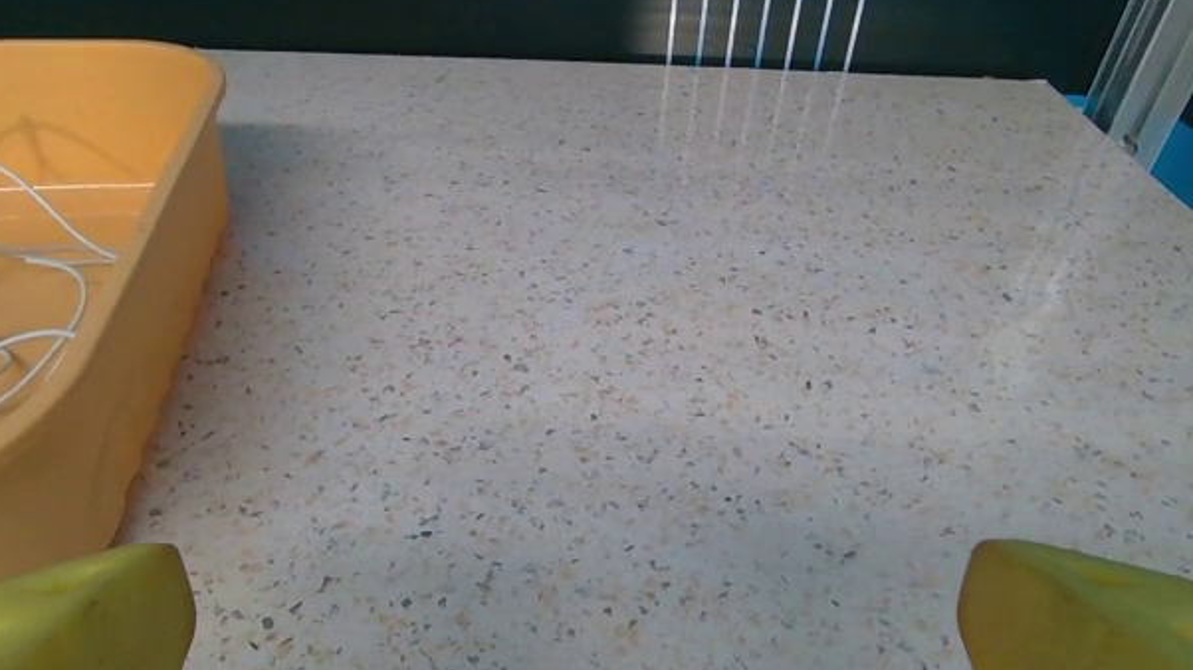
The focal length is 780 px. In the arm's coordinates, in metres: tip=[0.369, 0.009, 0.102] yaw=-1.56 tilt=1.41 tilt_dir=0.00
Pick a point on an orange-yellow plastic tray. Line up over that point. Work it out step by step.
Orange-yellow plastic tray: pixel (104, 121)
Where the gripper would land: below the image
Offset right in the image: about -0.189 m
Offset up in the image: about 0.246 m
Image right, in the arm's axes = (cos(yaw), sin(yaw)) = (cos(-1.56), sin(-1.56)) = (0.011, -1.000)
Image up, in the arm's axes = (-sin(yaw), cos(yaw)) = (1.000, 0.011)
Move = offset right * image right + offset up * image up = -0.189 * (0.011, -1.000) + 0.246 * (1.000, 0.011) = (0.244, 0.192) m
Goal = tip + move = (0.369, 0.009) + (0.244, 0.192) = (0.613, 0.201) m
Length of the move = sqrt(0.244^2 + 0.192^2) = 0.310 m
Lined up before the move (within 0.02 m)? 0.310 >= 0.02, so no
